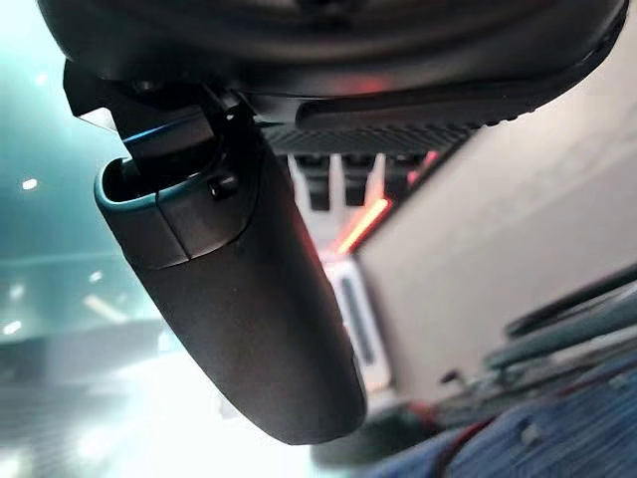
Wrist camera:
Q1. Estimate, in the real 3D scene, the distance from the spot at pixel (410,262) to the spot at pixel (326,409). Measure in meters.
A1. I get 1.041 m.

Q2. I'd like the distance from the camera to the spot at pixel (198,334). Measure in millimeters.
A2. The spot at pixel (198,334) sits about 66 mm away.

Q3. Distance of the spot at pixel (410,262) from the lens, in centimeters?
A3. Depth: 106.8 cm.

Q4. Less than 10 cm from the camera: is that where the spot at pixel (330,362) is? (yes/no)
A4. yes

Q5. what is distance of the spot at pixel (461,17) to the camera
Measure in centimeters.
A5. Somewhere near 4.4 cm.

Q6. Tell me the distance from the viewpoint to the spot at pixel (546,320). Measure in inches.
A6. I'd say 14.2 in.

